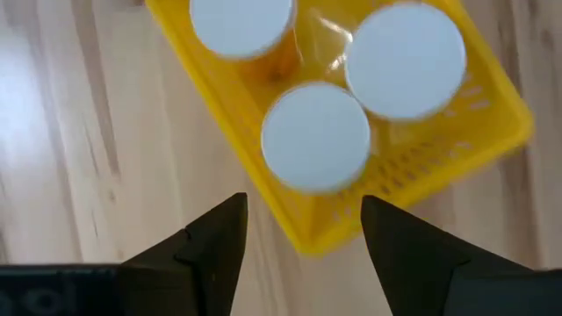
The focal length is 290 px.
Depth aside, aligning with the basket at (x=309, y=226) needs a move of 0.2 cm to the right and 2.1 cm down.
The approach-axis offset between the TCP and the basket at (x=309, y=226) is 2.1 cm.
